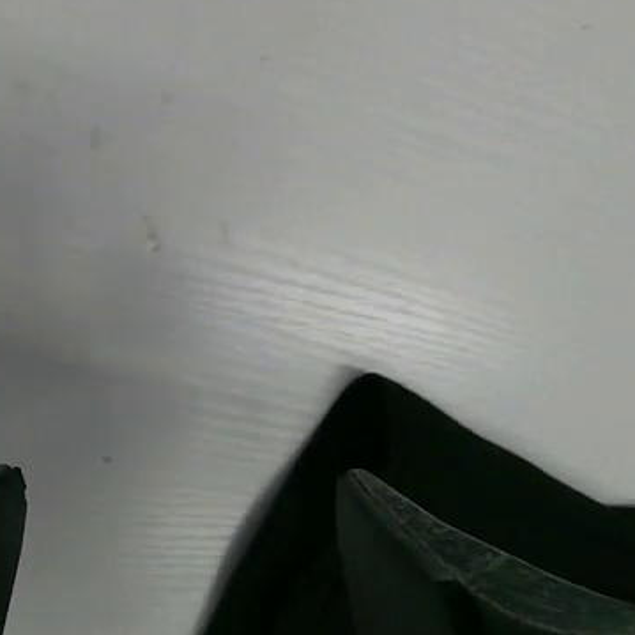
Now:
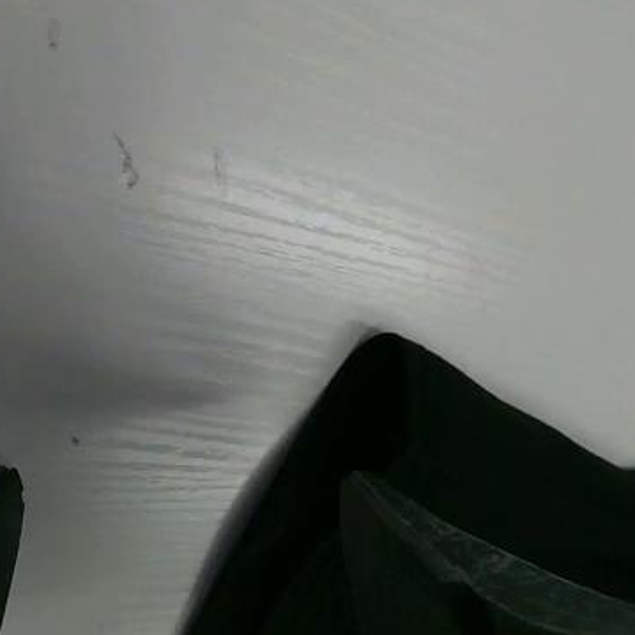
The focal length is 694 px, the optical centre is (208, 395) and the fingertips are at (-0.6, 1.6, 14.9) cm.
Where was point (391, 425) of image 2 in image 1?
[379, 454]
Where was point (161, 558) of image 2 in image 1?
[177, 569]
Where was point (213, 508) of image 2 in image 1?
[222, 526]
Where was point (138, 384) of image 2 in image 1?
[154, 412]
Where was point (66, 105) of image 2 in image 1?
[99, 190]
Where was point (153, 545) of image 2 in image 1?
[169, 558]
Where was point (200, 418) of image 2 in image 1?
[209, 444]
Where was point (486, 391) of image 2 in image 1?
[461, 426]
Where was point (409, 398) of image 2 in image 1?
[389, 429]
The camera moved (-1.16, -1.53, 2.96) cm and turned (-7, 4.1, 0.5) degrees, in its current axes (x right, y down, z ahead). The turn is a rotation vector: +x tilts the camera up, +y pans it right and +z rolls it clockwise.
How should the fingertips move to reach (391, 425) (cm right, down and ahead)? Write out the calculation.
Same point in image 1: (379, 454)
Lens distortion: small
With the camera's turn undone = (379, 454) rotated by (7, -4.1, -0.5) degrees = (327, 368)
Parallax in x = 327 - 391 = -64 px
Pixels from centre = 327 - 208 = 119 px
Depth = (focal length * move right - pixels from centre * move ahead) / parallax = (694 * (-1.16) - 119 * 2.96) / (-64) = (-805.04 - 352.24) / (-64) = -1157.28 / (-64) = 18.1 cm
Right of the camera = (x - centre x) * depth / focal length = (391 - 208) * 18.1 / 694 = 4.8 cm
Down from the camera = (y - centre y) * depth / focal length = (425 - 395) * 18.1 / 694 = 0.8 cm
From the fingertips = (right, down, depth) - fingertips = (4.8, 0.8, 18.1) - (-0.6, 1.6, 14.9) = (5.4, -0.8, 3.2) cm
Is that point where the fingertips would close? no
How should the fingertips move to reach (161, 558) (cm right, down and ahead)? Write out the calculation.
Same point in image 1: (177, 569)
Lens distortion: small
With the camera's turn undone = (177, 569) rotated by (7, -4.1, -0.5) degrees = (129, 482)
Parallax in y = 482 - 558 = -76 px
Pixels from centre = 482 - 395 = 87 px
Depth = (focal length * move down - pixels from centre * move ahead) / parallax = (694 * (-1.53) - 87 * 2.96) / (-76) = (-1061.82 - 257.52) / (-76) = -1319.34 / (-76) = 17.4 cm
Right of the camera = (x - centre x) * depth / focal length = (161 - 208) * 17.4 / 694 = -1.2 cm
Down from the camera = (y - centre y) * depth / focal length = (558 - 395) * 17.4 / 694 = 4.1 cm
From the fingertips = (right, down, depth) - fingertips = (-1.2, 4.1, 17.4) - (-0.6, 1.6, 14.9) = (-0.6, 2.5, 2.5) cm
Is that point where the fingertips would close? no
